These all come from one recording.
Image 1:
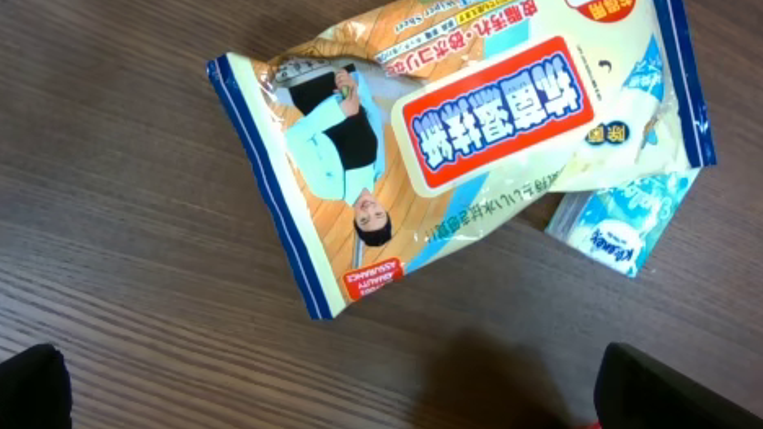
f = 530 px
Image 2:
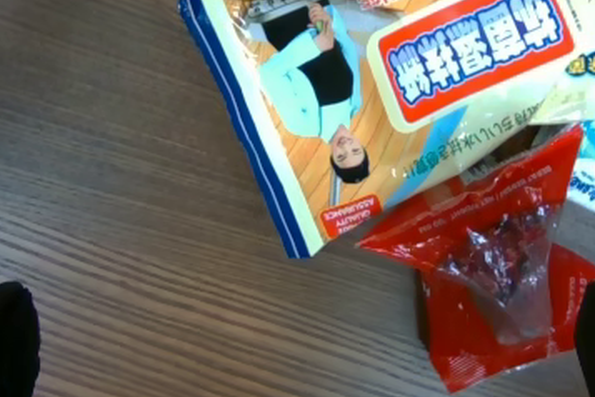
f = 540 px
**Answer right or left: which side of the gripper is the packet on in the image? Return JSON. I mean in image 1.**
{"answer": "right"}

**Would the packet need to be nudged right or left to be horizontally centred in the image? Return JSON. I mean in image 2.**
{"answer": "left"}

